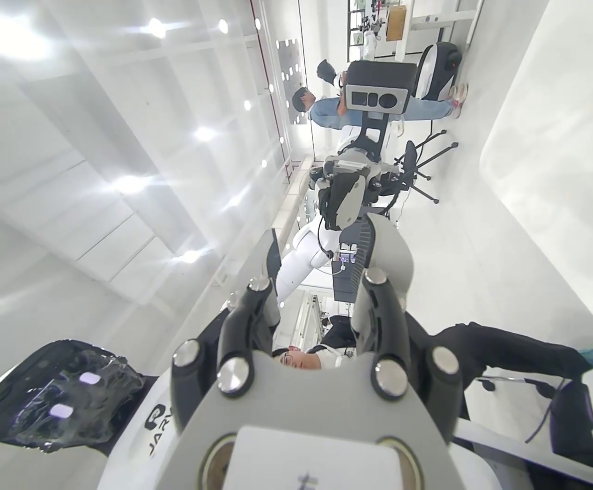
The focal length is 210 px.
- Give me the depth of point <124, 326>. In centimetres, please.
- 345.8 centimetres.
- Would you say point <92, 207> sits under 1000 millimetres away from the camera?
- No.
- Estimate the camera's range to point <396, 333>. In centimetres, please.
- 6.7 centimetres.
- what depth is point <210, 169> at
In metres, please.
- 4.462 metres.
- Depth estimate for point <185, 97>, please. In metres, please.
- 3.825 metres.
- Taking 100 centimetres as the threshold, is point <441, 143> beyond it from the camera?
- Yes.
